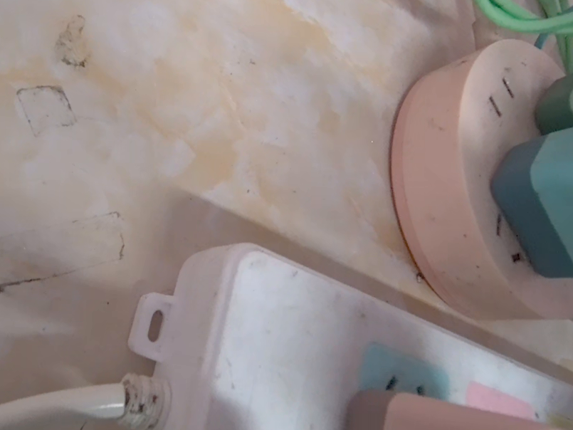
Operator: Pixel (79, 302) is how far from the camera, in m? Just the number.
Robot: 0.11
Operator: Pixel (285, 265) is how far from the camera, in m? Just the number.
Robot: 0.11
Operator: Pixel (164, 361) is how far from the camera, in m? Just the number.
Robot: 0.11
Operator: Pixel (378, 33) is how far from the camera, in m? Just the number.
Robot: 0.20
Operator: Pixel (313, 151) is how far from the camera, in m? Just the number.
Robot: 0.17
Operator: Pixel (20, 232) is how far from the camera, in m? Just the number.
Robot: 0.11
